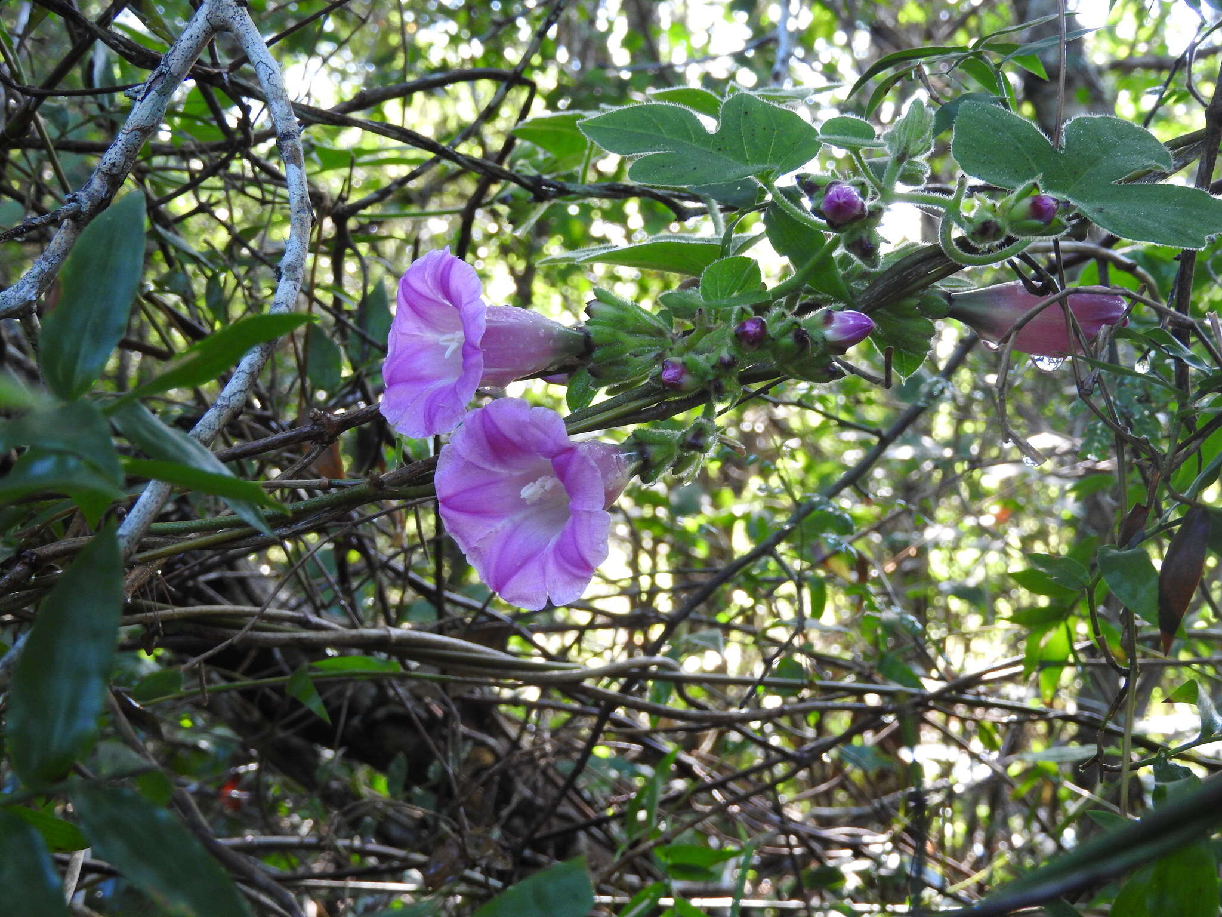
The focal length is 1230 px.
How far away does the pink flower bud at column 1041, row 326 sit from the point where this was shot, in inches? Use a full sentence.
The camera sees the pink flower bud at column 1041, row 326 at a depth of 13.2 inches.

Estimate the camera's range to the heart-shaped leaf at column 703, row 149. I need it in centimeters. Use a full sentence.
Looking through the camera, the heart-shaped leaf at column 703, row 149 is about 31.2 centimeters away.

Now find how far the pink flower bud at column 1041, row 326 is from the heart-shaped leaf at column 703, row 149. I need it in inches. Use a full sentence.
Between the heart-shaped leaf at column 703, row 149 and the pink flower bud at column 1041, row 326, the distance is 4.2 inches.

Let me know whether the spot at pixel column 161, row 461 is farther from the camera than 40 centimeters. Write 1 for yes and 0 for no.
0

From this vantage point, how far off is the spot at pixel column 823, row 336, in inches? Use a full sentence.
In camera coordinates, the spot at pixel column 823, row 336 has a depth of 11.5 inches.

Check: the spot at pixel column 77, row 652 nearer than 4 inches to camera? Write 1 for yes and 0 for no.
0

